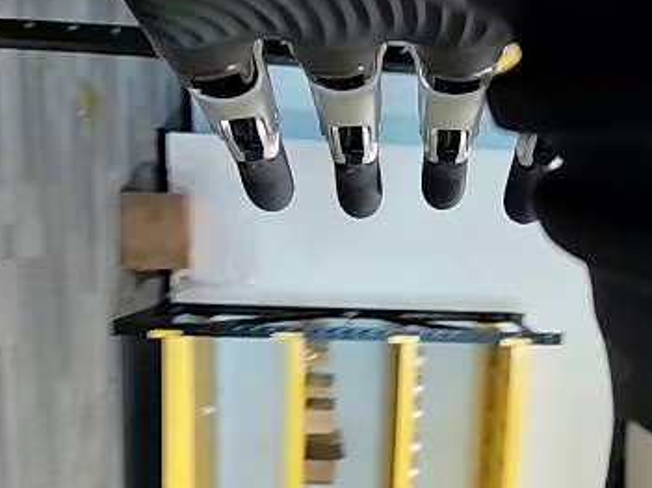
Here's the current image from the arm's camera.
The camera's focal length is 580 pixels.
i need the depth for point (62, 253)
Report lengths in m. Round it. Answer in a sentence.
It's 1.14m away.

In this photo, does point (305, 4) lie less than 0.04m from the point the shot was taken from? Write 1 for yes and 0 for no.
0

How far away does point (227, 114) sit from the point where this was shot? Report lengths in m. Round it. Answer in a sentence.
The depth is 0.15m.

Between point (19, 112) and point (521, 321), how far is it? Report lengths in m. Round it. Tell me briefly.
Estimated: 1.24m.

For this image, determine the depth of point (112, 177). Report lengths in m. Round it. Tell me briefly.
Estimated at 1.34m.

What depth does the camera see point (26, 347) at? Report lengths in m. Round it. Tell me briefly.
1.02m.

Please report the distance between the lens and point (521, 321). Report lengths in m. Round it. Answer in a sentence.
It's 1.58m away.

